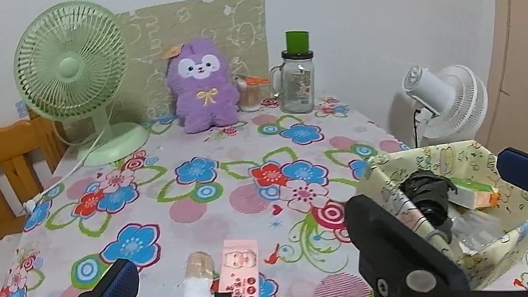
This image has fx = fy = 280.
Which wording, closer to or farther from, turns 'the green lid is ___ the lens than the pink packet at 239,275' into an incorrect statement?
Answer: closer to
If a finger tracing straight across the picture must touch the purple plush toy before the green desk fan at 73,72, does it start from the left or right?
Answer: right
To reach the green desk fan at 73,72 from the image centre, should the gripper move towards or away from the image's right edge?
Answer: away from
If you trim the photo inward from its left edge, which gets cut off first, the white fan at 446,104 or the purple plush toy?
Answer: the purple plush toy
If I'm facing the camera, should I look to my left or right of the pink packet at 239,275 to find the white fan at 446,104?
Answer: left
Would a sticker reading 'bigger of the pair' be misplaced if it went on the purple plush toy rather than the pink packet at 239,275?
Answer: no
